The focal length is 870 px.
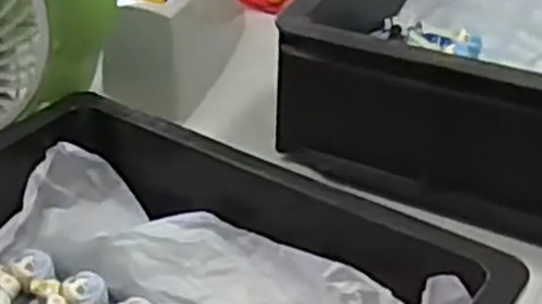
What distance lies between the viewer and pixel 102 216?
55.0 centimetres

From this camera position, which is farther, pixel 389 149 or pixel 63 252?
pixel 389 149

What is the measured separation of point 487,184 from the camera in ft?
1.973

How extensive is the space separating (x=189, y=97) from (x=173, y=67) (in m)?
0.036

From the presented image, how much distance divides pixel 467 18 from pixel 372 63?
0.253m

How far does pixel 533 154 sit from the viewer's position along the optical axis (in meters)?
0.577

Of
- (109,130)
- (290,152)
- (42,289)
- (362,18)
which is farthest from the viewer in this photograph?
(362,18)

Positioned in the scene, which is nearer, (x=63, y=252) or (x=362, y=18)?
(x=63, y=252)

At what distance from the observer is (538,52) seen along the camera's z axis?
29.44 inches

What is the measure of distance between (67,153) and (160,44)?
0.162 m

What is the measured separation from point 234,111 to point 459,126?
21.2 cm

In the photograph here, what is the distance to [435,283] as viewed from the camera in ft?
1.522

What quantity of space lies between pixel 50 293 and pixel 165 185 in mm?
117

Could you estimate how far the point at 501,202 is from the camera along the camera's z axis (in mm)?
607

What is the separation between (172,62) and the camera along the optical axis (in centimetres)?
68.3

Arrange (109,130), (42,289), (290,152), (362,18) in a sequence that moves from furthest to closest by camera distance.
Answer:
(362,18) > (290,152) > (109,130) > (42,289)

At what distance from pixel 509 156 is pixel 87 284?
284mm

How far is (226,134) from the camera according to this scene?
0.689 metres

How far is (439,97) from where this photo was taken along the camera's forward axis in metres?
0.587

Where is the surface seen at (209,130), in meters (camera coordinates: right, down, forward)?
(-0.048, -0.017, 0.690)

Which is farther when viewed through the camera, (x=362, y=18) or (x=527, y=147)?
(x=362, y=18)

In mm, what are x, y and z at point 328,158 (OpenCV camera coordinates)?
(42, 5, 650)

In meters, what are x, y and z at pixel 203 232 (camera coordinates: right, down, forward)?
(-0.040, 0.048, 0.519)
